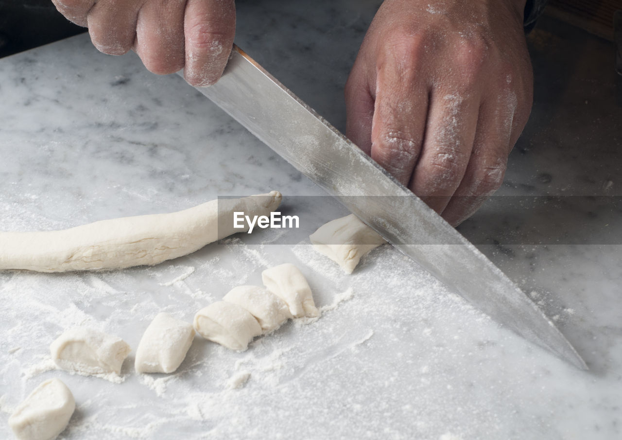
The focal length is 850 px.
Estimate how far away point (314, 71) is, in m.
0.52
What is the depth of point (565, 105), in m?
0.49
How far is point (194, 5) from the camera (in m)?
0.36
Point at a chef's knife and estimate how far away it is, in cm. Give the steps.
Pixel: (380, 208)
Opposite edges: (224, 71), (585, 367)
Size in pixels = √((585 − 224)² + (367 − 71)²) = 467 px
True size ≈ 21.0 cm
Depth = focal length × true size / size in pixels = 850 × 21.0 / 467 = 38.2 cm
